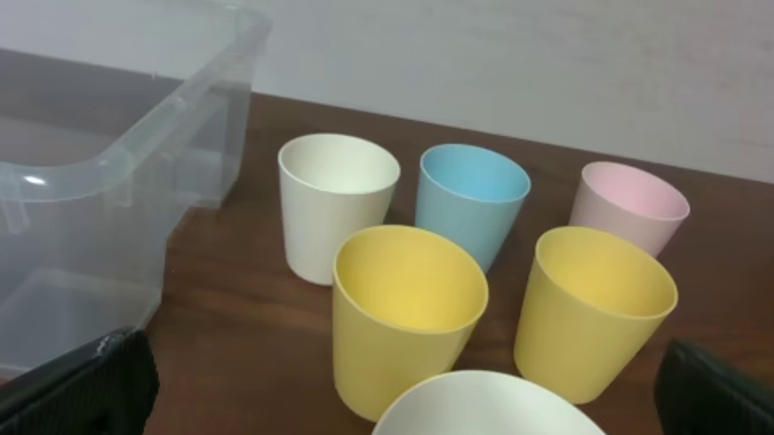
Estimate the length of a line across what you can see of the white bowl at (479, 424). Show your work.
True size ~ 10.0 cm
Opposite edges: (377, 424), (593, 424)
Apparent size = 593 - 377 = 216 px
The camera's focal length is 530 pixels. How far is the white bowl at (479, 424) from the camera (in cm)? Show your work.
Depth = focal length * true size / apparent size = 530 * 10.0 / 216 = 24.5 cm
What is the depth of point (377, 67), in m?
0.586
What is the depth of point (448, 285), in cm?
28.4
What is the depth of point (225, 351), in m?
0.296
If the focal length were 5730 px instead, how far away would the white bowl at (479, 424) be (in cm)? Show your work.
Depth = focal length * true size / apparent size = 5730 * 10.0 / 216 = 265.3 cm
